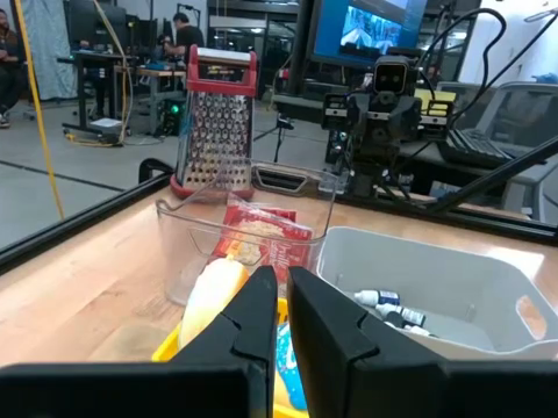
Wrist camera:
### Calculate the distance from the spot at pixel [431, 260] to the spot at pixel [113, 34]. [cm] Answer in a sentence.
The Euclidean distance from the spot at pixel [431, 260] to the spot at pixel [113, 34] measures 459.6 cm.

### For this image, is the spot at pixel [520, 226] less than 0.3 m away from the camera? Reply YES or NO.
NO

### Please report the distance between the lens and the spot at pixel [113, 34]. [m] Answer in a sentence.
From where the picture was taken, the spot at pixel [113, 34] is about 4.037 m away.

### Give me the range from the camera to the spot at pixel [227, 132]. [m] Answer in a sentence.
The camera sees the spot at pixel [227, 132] at a depth of 0.645 m.

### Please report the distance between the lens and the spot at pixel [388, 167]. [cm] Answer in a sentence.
Measured from the camera, the spot at pixel [388, 167] is 75.4 cm away.

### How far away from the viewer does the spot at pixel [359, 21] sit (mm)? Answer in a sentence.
The camera is separated from the spot at pixel [359, 21] by 1217 mm.

